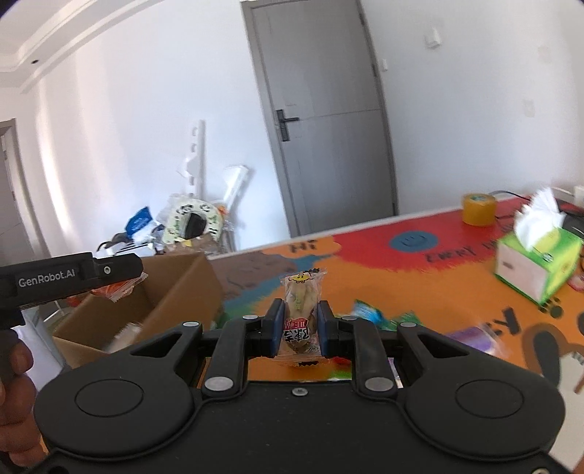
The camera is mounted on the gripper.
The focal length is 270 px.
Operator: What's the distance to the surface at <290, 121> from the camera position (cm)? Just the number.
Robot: 176.7
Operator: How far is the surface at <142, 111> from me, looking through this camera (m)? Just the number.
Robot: 1.622
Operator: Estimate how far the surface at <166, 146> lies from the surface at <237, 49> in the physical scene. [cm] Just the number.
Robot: 87.3
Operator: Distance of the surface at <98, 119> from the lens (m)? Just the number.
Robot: 1.589
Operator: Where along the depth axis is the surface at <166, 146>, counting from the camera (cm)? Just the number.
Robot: 174.8
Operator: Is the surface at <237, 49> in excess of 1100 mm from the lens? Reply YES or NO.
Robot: YES
